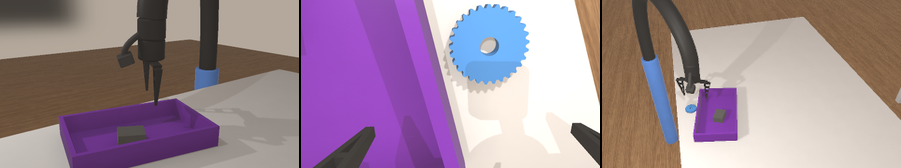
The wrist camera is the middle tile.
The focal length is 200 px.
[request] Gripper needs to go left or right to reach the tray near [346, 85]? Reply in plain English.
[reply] To grasp the tray near [346, 85], the jaws have to slide left.
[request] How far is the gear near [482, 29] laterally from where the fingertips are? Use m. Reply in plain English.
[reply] The lateral move that lines the hand up with the gear near [482, 29] is 0.009 m right.
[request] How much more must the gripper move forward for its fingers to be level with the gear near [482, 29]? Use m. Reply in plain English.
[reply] In the pointing direction, the distance still to close between the jaws and the gear near [482, 29] is 0.041 m.
